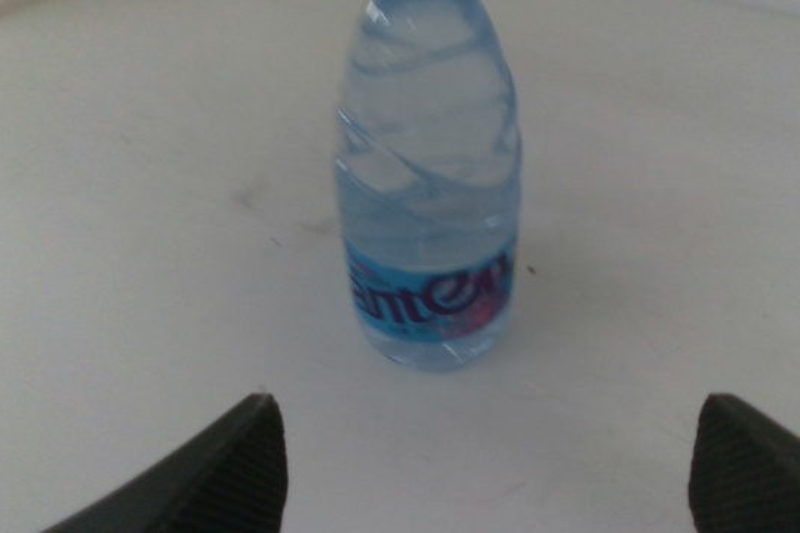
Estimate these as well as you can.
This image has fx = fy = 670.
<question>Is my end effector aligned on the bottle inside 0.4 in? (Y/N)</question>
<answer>N</answer>
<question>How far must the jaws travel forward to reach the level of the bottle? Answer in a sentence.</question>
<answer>That'd be 4.3 in.</answer>
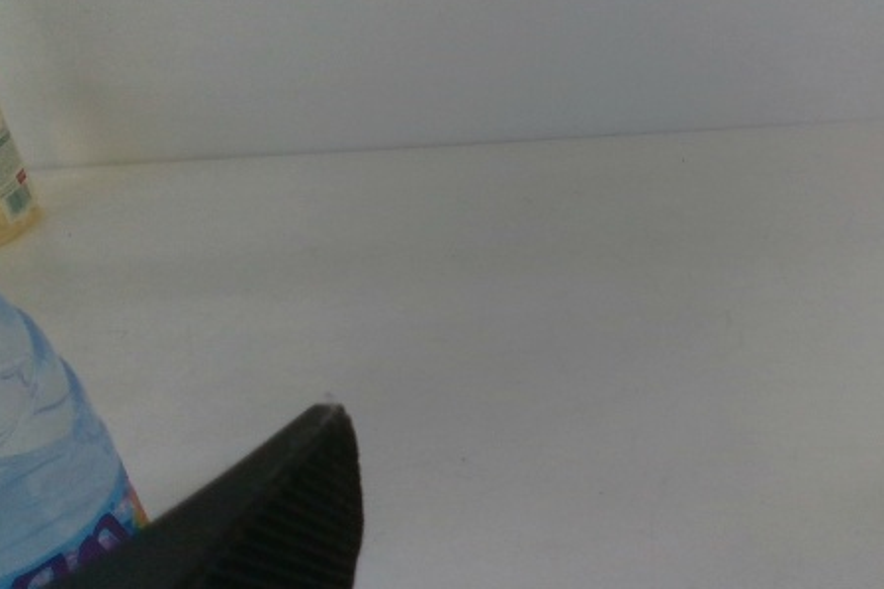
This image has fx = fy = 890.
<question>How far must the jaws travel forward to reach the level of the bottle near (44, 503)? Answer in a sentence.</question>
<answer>That'd be 3.8 in.</answer>
